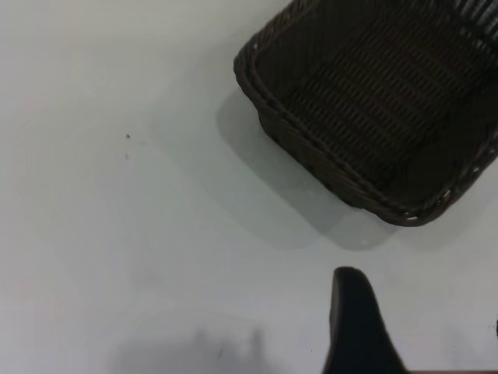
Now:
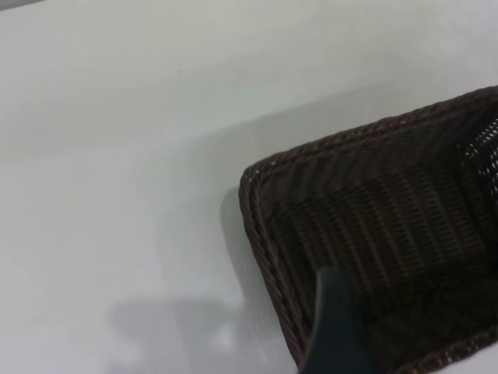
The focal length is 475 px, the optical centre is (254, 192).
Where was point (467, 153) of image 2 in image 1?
out of view
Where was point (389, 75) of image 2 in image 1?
out of view
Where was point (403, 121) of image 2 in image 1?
out of view
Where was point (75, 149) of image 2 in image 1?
out of view
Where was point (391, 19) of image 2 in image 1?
out of view
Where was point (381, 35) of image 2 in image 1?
out of view
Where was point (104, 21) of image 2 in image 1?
out of view
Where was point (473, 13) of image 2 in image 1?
out of view
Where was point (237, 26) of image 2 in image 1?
out of view
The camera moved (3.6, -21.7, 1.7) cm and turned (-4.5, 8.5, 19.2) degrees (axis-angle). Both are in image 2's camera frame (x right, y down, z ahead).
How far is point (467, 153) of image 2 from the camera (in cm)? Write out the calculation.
Match in image 1: out of view, so can't triangulate
Estimated depth ≈ 50.9 cm
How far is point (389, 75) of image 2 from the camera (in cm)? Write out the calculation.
Match in image 1: out of view, so can't triangulate
Estimated depth ≈ 54.7 cm
